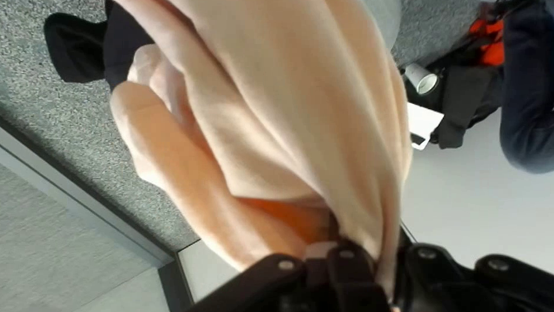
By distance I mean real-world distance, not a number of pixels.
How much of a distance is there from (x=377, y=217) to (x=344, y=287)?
0.132 ft

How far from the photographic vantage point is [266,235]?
0.153 meters

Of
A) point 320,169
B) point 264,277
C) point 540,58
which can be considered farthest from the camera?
point 540,58

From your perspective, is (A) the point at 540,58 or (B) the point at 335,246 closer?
(B) the point at 335,246

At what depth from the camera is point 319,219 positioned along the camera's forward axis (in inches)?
5.99

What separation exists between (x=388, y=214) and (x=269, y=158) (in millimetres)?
44

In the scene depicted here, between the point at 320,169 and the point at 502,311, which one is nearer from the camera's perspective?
the point at 502,311

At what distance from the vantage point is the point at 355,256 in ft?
0.411

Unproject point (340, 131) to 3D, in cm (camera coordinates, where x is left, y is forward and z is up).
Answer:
(-2.1, 13.9, 0.8)

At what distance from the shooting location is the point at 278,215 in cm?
15.4

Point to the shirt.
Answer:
(282,81)

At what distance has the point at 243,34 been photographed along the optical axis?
0.458 ft

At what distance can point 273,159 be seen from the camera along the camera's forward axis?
14.7 cm

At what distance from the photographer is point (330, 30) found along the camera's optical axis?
14.2 centimetres

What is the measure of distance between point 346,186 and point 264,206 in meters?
0.033

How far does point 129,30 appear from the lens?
36.2 cm

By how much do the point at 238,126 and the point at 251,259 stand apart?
0.048 m

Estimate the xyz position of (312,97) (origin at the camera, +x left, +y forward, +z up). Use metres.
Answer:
(-0.011, 0.139, 0.019)
